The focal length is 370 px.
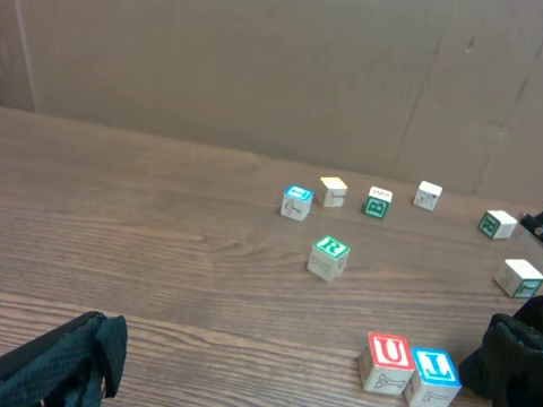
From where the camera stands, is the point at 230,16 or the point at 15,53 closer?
the point at 230,16

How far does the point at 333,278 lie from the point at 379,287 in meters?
0.049

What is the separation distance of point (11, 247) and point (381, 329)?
34.7cm

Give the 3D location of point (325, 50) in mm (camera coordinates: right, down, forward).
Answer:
(79, -225, 536)

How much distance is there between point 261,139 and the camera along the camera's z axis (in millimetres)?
624

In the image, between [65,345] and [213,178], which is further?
[213,178]

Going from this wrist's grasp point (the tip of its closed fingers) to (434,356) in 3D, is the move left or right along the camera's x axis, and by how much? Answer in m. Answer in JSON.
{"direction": "right", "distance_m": 0.119}

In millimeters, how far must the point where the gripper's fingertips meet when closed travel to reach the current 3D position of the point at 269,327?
226

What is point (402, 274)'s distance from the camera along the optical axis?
1.306 ft

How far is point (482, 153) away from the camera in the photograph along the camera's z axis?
57.6 centimetres

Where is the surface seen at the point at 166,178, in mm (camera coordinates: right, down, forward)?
(-140, -34, 503)

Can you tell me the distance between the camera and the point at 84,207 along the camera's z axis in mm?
418

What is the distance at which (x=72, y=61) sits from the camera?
0.610 m

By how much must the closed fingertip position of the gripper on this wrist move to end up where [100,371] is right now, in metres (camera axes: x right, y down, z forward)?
(-0.046, 0.007, -0.003)

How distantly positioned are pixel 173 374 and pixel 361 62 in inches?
18.63

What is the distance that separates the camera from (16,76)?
641 mm

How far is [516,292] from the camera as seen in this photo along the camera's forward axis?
38.4 centimetres

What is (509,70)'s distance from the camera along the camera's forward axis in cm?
51.1

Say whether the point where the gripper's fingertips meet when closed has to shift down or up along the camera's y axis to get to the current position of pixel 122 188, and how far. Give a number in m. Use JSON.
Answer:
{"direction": "up", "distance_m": 0.053}

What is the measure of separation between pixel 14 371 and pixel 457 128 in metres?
0.618

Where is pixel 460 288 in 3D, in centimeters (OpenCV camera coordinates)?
(20.7, 9.3, 38.9)

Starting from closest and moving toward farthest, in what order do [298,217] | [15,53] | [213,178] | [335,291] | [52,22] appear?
[335,291]
[298,217]
[213,178]
[52,22]
[15,53]

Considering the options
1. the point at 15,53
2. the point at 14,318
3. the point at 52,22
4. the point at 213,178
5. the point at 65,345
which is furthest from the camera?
the point at 15,53

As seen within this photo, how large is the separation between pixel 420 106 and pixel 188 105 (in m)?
0.371

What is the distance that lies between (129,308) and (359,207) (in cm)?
32.7

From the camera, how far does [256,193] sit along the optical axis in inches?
19.75
